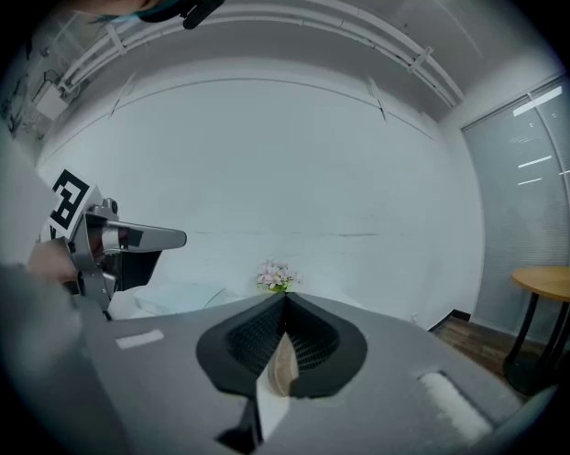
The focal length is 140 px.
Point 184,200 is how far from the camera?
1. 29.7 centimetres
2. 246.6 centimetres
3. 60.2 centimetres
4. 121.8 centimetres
3
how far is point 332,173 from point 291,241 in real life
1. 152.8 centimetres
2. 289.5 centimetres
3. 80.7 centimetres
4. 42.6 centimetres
4
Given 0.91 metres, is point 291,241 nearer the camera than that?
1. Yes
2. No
1
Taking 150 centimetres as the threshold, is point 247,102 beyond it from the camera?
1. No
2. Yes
1
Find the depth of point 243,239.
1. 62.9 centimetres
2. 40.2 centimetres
1
